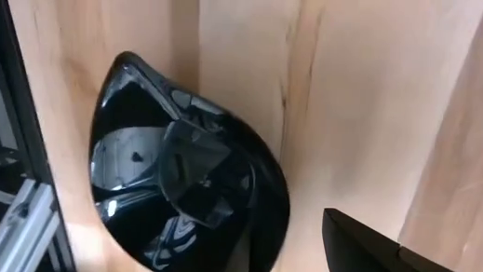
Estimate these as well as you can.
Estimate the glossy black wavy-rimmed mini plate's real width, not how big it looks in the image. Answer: Just about 76 mm.
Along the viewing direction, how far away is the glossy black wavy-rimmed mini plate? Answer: 101 mm or so.
